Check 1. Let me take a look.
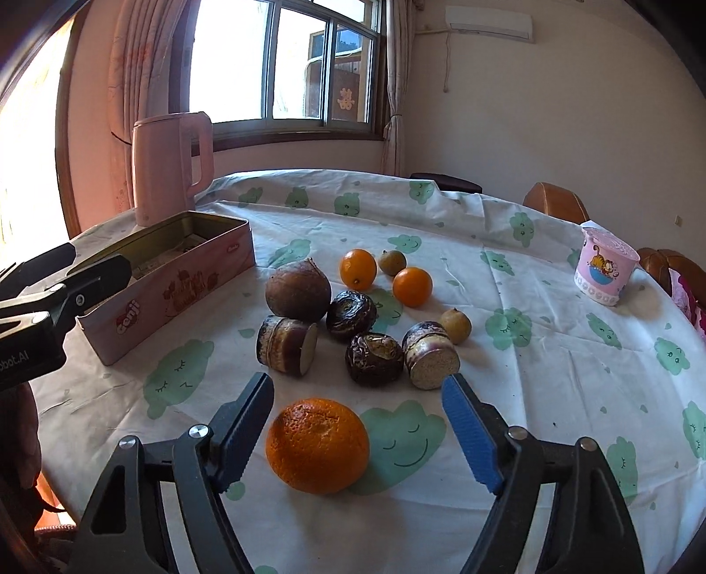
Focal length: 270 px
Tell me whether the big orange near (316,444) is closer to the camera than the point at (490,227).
yes
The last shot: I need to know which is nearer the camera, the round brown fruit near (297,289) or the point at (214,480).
the point at (214,480)
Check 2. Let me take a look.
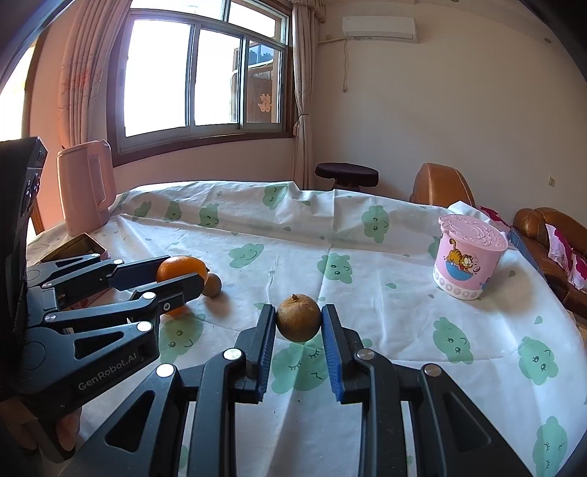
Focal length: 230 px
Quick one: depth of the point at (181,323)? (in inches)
7.6in
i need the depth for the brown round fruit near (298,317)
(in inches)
4.3in
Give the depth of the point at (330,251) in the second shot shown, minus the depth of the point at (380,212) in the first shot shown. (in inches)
-3.3in
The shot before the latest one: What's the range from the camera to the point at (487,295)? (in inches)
9.7in
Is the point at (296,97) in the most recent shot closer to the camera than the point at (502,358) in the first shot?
no
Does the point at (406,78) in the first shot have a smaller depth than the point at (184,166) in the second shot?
no
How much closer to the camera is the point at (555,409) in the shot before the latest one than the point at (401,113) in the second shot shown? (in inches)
63.8in
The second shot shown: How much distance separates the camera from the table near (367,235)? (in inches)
12.9in
